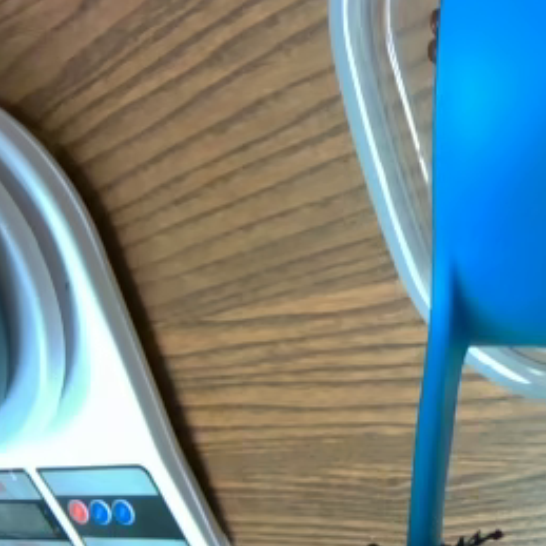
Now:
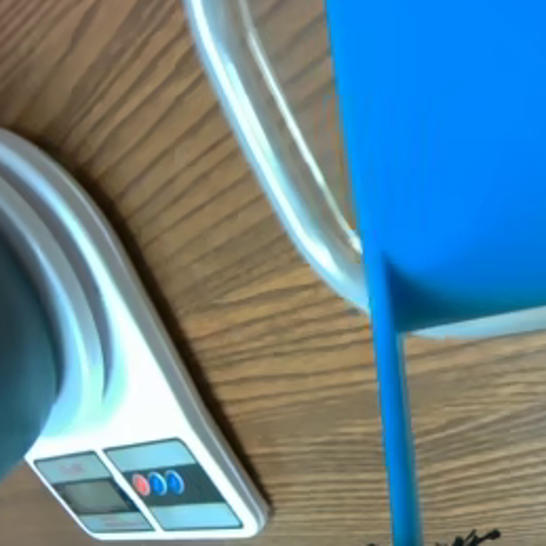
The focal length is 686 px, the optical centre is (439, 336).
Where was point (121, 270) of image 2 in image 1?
[100, 271]
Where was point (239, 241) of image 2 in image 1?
[249, 256]
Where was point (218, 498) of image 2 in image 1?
[175, 535]
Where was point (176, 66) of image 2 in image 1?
[210, 54]
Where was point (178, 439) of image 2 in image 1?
[140, 466]
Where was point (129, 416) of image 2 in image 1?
[84, 435]
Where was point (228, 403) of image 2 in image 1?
[201, 430]
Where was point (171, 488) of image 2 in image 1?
[118, 518]
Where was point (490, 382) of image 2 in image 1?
[520, 439]
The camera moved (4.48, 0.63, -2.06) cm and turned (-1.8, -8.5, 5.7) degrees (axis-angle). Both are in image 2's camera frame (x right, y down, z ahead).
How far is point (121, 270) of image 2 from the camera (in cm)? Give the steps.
Same point in image 1: (100, 271)
Lens distortion: small
Corrected for the turn = (100, 271) rotated by (1.8, 8.5, -5.7) degrees = (213, 281)
Shift in x = 213 - 121 = 92 px
Pixels from centre = 213 - 439 = -226 px
Depth = (focal length * move right - pixels from centre * move ahead) / shift = (686 * 4.48 - (-226) * (-2.06)) / 92 = (3073.28 - 465.56) / 92 = 2607.72 / 92 = 28.3 cm
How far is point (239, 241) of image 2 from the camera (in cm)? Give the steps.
Same point in image 1: (249, 256)
Lens distortion: small
Corrected for the turn = (249, 256) rotated by (1.8, 8.5, -5.7) degrees = (347, 251)
Shift in x = 347 - 239 = 108 px
Pixels from centre = 347 - 439 = -92 px
Depth = (focal length * move right - pixels from centre * move ahead) / shift = (686 * 4.48 - (-92) * (-2.06)) / 108 = (3073.28 - 189.52) / 108 = 2883.76 / 108 = 26.7 cm
